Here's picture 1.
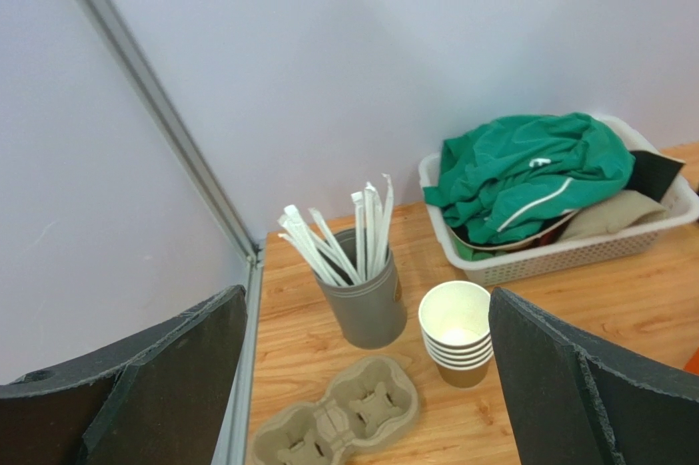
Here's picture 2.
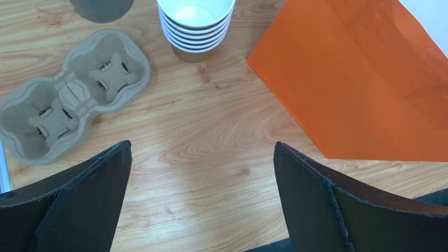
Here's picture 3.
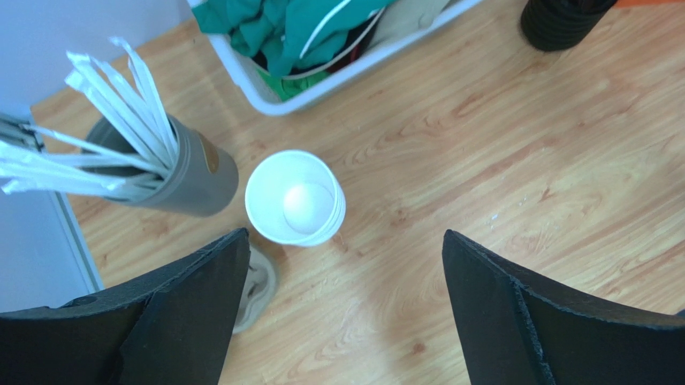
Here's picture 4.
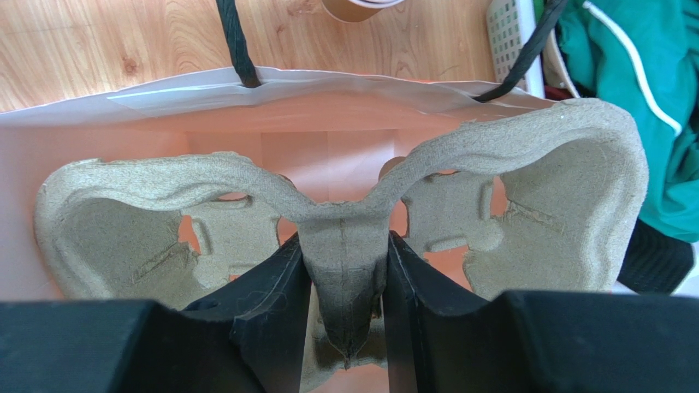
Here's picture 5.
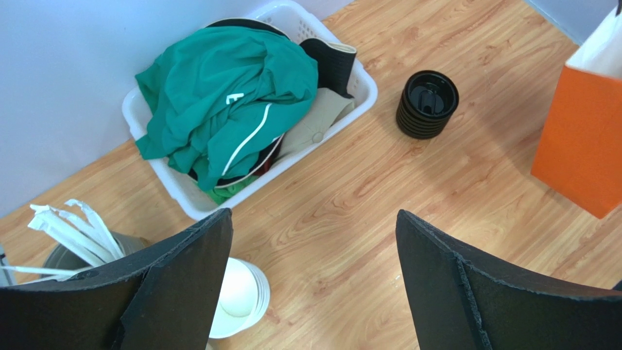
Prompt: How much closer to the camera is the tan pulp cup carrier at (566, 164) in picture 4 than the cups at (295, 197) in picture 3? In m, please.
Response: 0.286

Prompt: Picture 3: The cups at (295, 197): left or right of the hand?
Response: left

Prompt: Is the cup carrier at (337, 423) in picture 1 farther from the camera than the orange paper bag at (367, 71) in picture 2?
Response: yes

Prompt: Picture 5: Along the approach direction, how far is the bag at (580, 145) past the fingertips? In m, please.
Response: 0.209

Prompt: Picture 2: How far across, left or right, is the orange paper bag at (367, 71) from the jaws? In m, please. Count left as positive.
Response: -0.146

